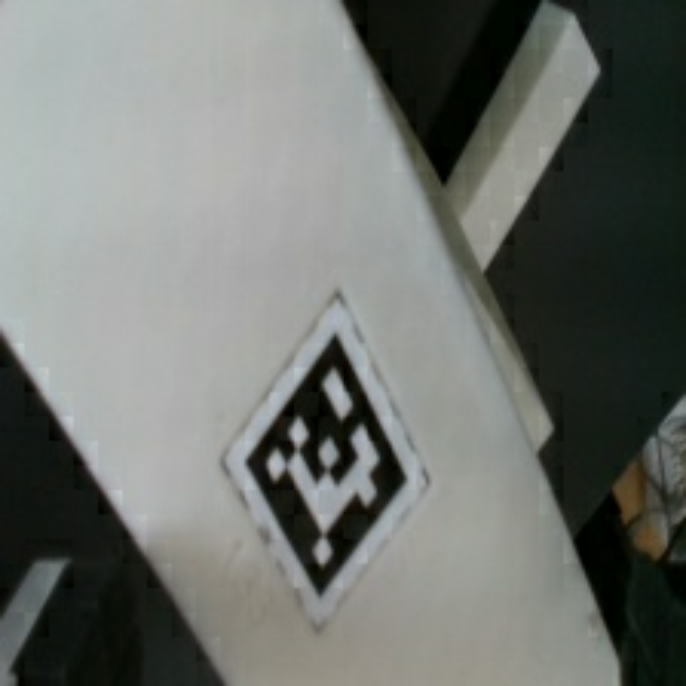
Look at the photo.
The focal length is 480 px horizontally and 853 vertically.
Which is the closer of the two, the spot at pixel (274, 255) or the spot at pixel (592, 292)?
Answer:
spot at pixel (274, 255)
Going by depth from the camera, is the spot at pixel (283, 356) the nearer one relative to the spot at pixel (607, 139)? Yes or no?
Answer:
Yes
camera to the spot at pixel (212, 53) distance pls
Report lengths in centimetres. Digits only.
Answer:
6.8
Is the spot at pixel (506, 295) nearer to the camera than the spot at pixel (491, 163), or the other way round?
Answer:
spot at pixel (491, 163)
In the actual world, the spot at pixel (283, 356) is how far from the spot at pixel (212, 53), in centimetres? Digits only.
Answer:
2.7
how far away is the spot at pixel (491, 163) from the spot at pixel (506, 295)
Report lengths in centimetres. Digits only.
Answer:
6.3
